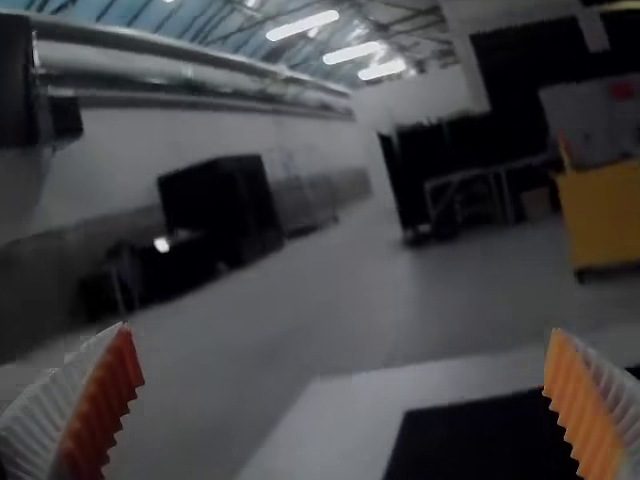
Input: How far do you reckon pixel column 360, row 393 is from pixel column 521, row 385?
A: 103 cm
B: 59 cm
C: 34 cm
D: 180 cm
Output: C: 34 cm
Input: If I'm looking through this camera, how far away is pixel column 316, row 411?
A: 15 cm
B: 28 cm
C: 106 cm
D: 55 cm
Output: C: 106 cm
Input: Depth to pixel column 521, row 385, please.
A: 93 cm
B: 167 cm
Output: A: 93 cm
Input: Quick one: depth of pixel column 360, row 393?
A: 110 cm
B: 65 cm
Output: A: 110 cm
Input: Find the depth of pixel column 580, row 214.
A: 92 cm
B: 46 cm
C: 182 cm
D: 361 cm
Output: D: 361 cm
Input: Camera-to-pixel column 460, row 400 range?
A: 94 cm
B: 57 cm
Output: A: 94 cm
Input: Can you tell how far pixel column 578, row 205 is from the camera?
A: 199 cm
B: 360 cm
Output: B: 360 cm
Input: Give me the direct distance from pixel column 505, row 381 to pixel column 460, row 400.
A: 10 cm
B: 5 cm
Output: A: 10 cm
